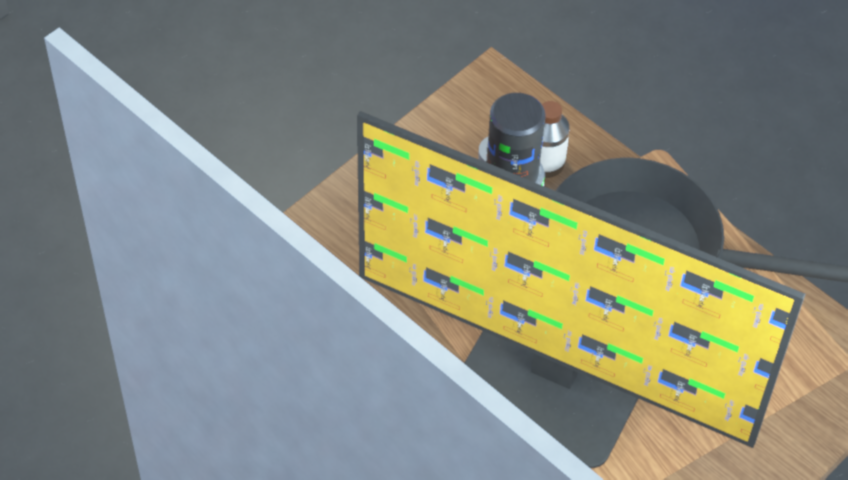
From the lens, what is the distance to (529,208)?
7.093 ft

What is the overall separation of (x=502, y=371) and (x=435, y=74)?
1.192 metres

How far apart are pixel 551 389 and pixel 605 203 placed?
12.20 inches

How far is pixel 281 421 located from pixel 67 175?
4.388 ft

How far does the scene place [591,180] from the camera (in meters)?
2.611

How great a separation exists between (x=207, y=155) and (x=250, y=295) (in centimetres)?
18.0

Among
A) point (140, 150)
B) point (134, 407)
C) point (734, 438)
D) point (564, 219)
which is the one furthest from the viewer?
point (134, 407)

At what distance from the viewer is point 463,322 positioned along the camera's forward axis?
2.421 meters

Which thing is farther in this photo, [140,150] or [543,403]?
[543,403]

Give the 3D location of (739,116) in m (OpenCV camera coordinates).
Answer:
(0.577, -0.226, 3.504)

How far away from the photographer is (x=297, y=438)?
218.3 cm

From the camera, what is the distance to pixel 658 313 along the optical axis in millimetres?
2200

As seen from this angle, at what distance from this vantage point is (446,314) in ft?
7.958

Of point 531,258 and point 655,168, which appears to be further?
point 655,168

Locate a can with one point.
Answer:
[516, 134]

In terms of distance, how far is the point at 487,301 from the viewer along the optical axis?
2355mm

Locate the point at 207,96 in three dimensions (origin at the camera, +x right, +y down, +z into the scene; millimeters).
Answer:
(-396, -263, 3506)

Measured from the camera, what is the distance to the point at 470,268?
91.17 inches
